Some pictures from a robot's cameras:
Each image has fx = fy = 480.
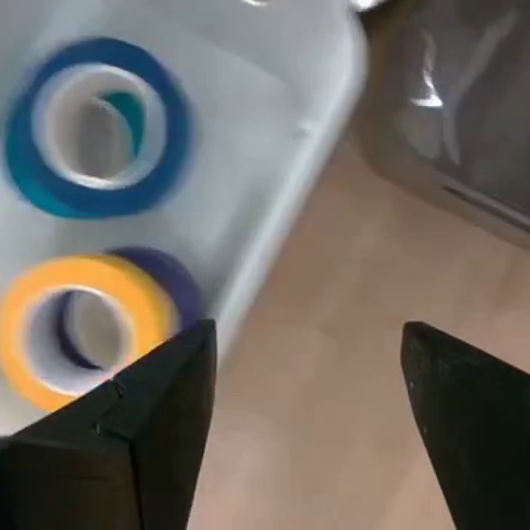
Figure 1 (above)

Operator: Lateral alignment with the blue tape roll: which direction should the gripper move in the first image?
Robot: left
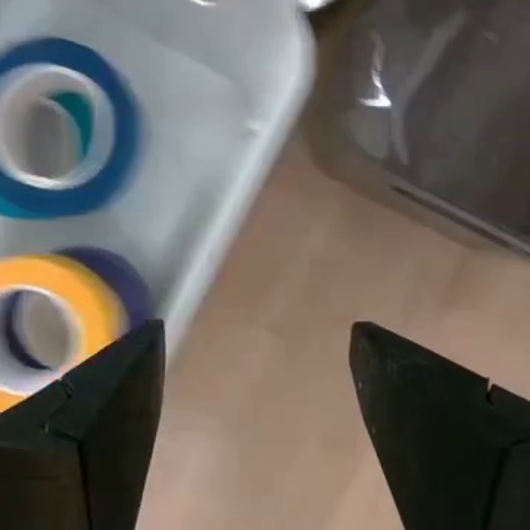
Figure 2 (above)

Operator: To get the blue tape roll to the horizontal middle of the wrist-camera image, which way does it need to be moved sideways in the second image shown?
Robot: right
